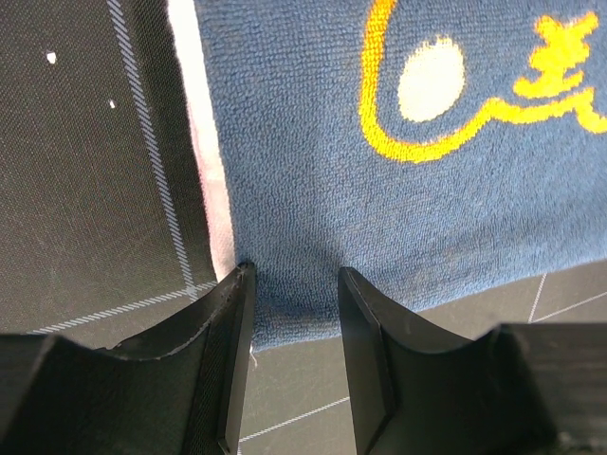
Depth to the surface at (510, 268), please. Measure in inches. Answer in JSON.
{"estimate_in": 7}

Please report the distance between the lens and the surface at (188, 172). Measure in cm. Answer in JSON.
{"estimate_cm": 13}

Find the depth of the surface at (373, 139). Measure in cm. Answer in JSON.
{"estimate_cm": 14}

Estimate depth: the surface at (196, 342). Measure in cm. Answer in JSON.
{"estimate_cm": 8}

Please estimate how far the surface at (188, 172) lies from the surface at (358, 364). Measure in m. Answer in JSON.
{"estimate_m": 0.08}

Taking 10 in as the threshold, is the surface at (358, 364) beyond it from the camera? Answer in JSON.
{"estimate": false}

